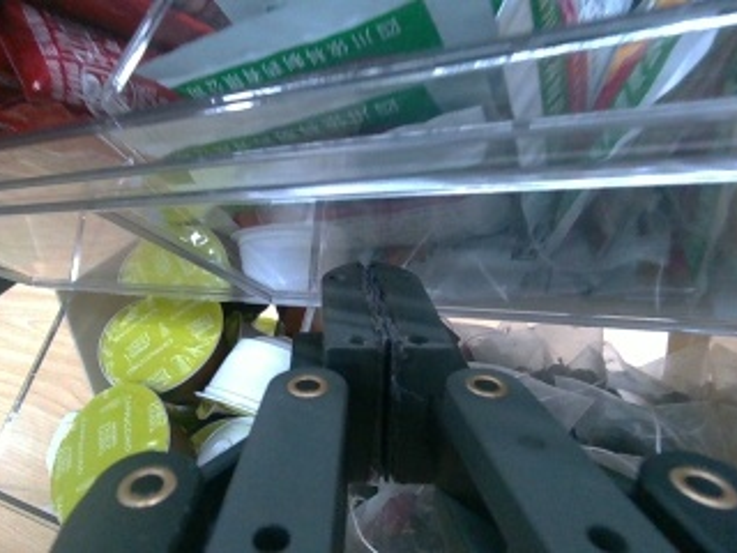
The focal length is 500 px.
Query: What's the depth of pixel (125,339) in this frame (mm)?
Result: 201 mm
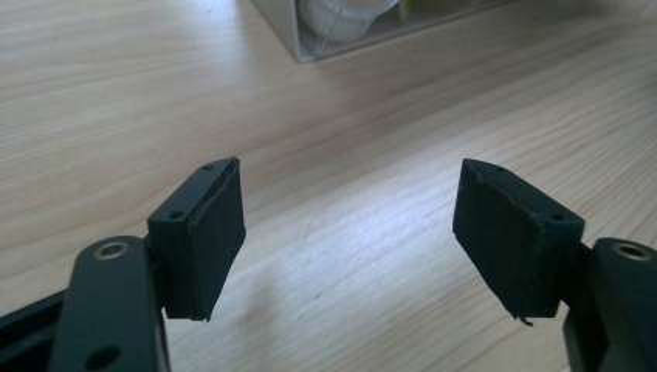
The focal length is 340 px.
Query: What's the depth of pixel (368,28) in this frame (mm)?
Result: 198 mm
